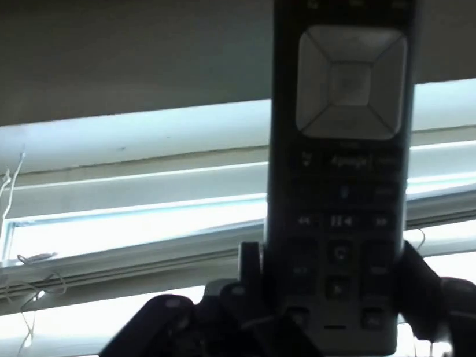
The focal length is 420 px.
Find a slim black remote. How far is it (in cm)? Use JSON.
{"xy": [342, 97], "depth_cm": 13.3}
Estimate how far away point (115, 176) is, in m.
0.43
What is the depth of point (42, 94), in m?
0.38
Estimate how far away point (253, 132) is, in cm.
40.5
